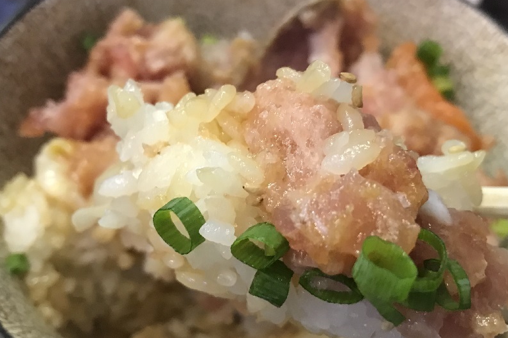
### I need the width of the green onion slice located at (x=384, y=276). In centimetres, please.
around 1.0 cm

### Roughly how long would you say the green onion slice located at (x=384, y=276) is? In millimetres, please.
around 15 mm

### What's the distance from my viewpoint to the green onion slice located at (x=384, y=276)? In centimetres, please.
around 14.0 cm

